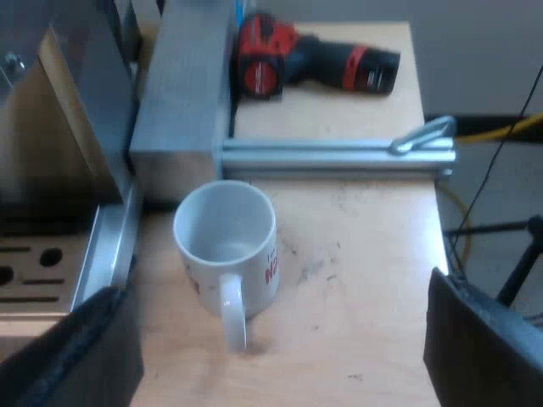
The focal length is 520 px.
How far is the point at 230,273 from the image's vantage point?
1.298 ft

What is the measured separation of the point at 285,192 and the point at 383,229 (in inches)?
4.29

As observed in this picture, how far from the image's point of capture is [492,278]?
1377mm

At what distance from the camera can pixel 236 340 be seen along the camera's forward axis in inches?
15.98

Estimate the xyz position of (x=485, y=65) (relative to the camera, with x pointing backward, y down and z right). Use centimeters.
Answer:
(-141.0, -39.6, 55.7)

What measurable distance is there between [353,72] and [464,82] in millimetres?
968

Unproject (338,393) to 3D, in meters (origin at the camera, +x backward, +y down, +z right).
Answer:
(-0.422, 0.147, 0.049)

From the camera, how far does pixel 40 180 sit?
461 mm

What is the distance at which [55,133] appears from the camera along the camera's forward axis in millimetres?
421

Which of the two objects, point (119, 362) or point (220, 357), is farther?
point (220, 357)

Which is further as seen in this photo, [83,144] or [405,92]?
[405,92]

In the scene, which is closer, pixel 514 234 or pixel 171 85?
pixel 171 85

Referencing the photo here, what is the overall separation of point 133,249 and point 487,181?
4.373 feet

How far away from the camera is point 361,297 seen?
0.472m

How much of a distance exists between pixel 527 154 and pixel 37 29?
62.92 inches

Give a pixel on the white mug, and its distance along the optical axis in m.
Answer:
[226,245], 0.478 m

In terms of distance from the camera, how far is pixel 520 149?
1.640m

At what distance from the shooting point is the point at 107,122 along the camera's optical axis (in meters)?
0.449
